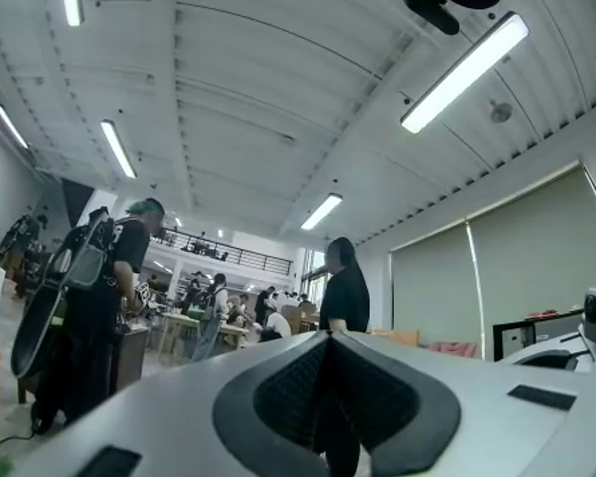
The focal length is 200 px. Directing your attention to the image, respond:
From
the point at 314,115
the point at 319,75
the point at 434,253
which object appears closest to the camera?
the point at 319,75

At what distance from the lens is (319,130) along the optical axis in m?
2.028

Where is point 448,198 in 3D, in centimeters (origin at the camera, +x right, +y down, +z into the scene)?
(226.5, -60.3, 254.9)

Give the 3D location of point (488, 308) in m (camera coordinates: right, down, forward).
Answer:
(2.433, 0.954, 1.890)

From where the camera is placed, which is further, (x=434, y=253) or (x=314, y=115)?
(x=434, y=253)

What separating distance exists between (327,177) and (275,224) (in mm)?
1964

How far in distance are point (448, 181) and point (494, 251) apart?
3.810 feet

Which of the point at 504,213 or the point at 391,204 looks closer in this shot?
the point at 504,213

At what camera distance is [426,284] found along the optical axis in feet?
9.544

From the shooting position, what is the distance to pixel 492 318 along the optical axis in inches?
71.26

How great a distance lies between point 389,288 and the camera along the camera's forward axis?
3625 mm

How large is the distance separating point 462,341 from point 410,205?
222.3cm

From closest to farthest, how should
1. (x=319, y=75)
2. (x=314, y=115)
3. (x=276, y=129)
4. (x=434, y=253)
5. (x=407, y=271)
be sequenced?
(x=319, y=75) → (x=314, y=115) → (x=276, y=129) → (x=434, y=253) → (x=407, y=271)

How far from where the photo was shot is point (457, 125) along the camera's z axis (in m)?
1.514

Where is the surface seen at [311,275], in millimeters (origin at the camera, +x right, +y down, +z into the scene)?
(314, 896, 4866)

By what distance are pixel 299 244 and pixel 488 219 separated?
352.2cm

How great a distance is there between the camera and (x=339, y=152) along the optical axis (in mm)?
2109

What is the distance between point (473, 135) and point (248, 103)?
2415 millimetres

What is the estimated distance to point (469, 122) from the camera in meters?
1.431

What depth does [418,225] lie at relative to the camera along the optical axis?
3.068m

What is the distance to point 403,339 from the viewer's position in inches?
106.46

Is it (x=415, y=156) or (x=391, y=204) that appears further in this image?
(x=391, y=204)

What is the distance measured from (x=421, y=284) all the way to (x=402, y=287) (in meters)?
0.421
